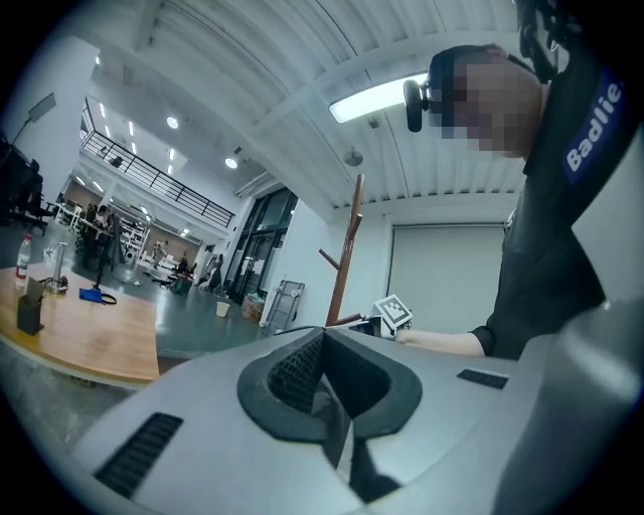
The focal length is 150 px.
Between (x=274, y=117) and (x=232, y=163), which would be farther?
(x=232, y=163)

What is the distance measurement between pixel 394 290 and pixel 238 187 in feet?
22.034

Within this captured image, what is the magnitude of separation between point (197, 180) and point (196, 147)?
130.2 centimetres

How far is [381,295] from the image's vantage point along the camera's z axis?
195.4 centimetres

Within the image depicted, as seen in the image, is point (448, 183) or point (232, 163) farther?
point (232, 163)

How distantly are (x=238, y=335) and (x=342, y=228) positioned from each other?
2504 mm

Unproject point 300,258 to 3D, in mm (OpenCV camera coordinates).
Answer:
(-419, 62, 2936)

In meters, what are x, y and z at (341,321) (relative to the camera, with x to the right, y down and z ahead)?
(0.057, 0.193, 0.416)

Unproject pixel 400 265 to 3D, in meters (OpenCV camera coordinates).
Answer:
(1.170, 0.152, 2.097)

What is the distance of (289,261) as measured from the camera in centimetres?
306.8

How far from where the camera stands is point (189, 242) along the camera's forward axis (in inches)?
192.04

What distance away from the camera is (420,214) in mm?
2016

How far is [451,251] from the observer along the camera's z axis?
1760 mm

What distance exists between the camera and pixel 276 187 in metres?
4.935

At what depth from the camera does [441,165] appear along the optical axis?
1.388m

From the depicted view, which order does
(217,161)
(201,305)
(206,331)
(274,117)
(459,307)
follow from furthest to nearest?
1. (217,161)
2. (201,305)
3. (206,331)
4. (459,307)
5. (274,117)

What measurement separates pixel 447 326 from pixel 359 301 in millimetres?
1212

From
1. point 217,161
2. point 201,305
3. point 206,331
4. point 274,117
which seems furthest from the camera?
point 217,161

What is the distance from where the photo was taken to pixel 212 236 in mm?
5437

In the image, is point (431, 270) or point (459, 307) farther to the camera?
point (431, 270)

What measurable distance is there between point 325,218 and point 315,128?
1.556m

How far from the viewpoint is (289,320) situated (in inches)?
96.88

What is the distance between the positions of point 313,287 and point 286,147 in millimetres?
2145
